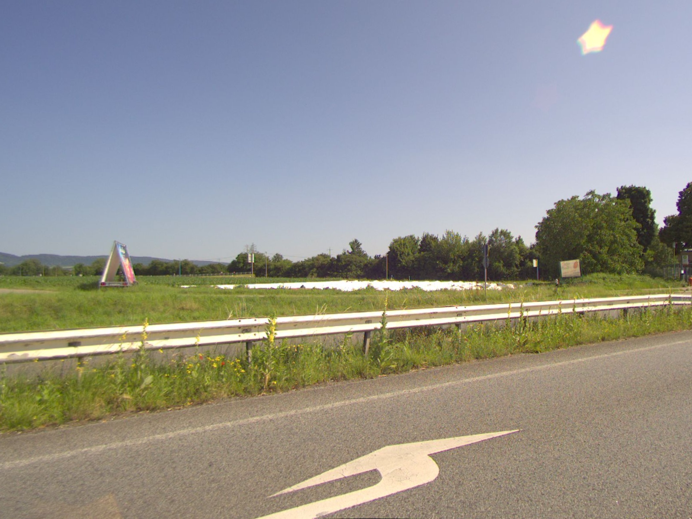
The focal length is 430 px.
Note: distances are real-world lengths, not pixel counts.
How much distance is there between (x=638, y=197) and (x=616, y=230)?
12393mm

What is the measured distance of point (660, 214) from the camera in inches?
2341

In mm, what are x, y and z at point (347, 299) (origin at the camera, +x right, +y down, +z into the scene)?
(79, 1810, 20169)

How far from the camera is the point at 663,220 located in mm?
59460

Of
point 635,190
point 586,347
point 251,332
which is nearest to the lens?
point 251,332

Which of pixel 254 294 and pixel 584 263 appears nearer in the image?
pixel 254 294

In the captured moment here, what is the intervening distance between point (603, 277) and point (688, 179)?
3085 cm

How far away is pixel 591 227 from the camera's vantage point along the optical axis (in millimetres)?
44658

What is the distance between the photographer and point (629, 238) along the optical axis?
50779 millimetres

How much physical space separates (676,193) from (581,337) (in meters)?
64.5

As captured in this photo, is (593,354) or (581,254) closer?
(593,354)

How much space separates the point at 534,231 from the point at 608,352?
46291 mm

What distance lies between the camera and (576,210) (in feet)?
146

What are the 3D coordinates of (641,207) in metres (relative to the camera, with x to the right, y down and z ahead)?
(38.72, -6.48, 53.34)

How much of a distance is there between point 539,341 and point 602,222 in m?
44.0

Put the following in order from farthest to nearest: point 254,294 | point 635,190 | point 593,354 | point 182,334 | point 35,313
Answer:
1. point 635,190
2. point 254,294
3. point 35,313
4. point 593,354
5. point 182,334

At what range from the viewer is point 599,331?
28.3ft

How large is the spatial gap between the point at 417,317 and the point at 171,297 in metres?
13.8

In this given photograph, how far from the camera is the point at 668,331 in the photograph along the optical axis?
8956mm

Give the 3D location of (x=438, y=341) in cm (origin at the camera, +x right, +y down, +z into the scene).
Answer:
(159, 134, 714)

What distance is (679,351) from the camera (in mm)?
6890

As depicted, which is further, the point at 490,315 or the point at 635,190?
the point at 635,190

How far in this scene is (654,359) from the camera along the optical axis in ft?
21.0
